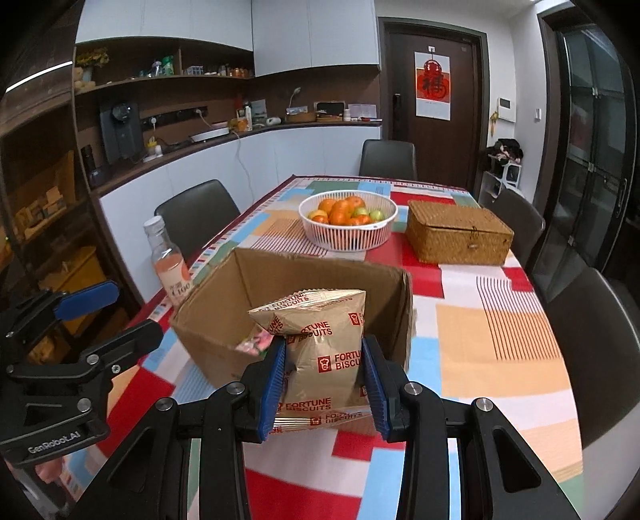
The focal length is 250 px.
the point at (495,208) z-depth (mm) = 755
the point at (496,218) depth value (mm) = 514
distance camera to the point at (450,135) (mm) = 1804
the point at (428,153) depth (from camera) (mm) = 1983
